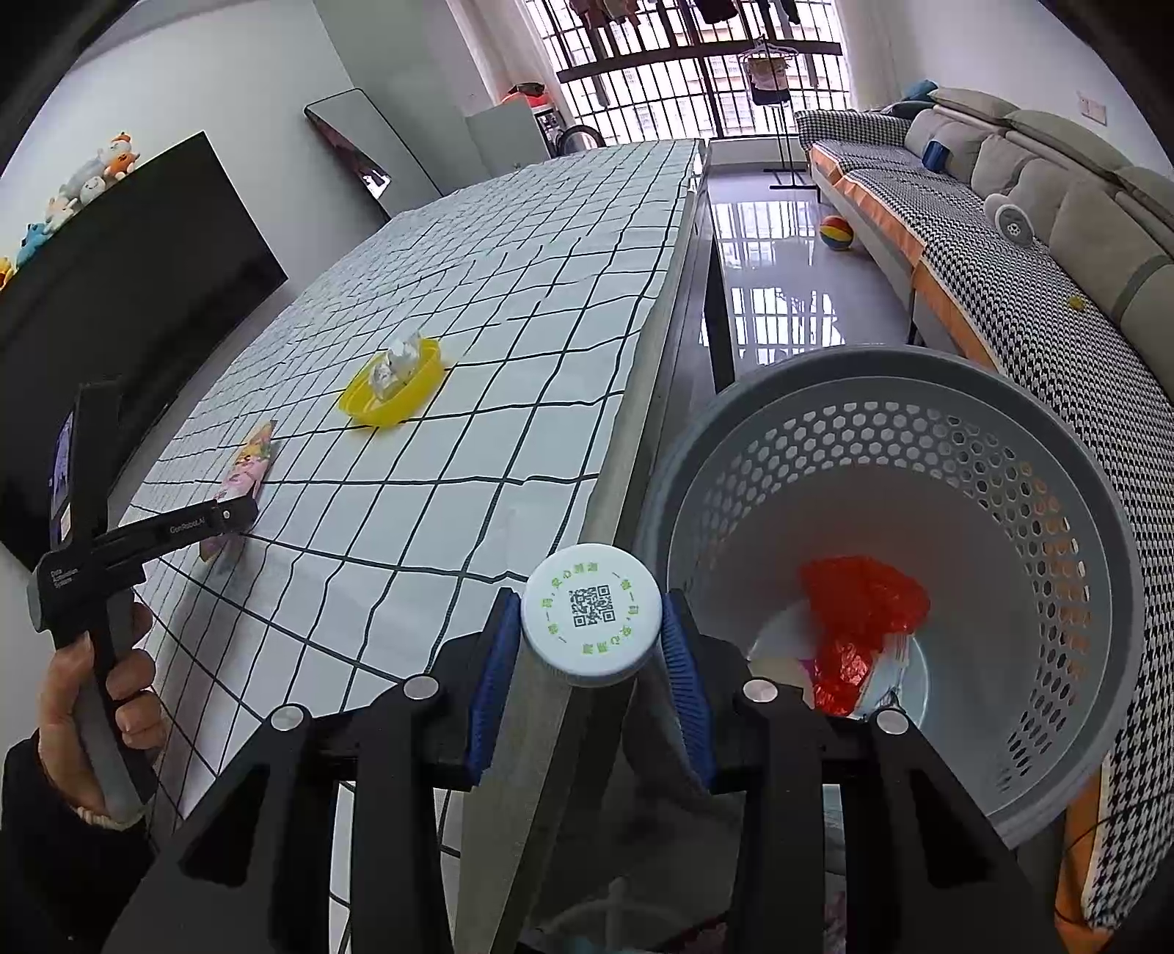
From the camera's view, relative to the crumpled red plastic bag at [858, 616], the white round bottle cap at [591, 624] is on the left.
Pushing the crumpled red plastic bag at [858, 616] to the white round bottle cap at [591, 624] moves it, in depth from the camera, closer
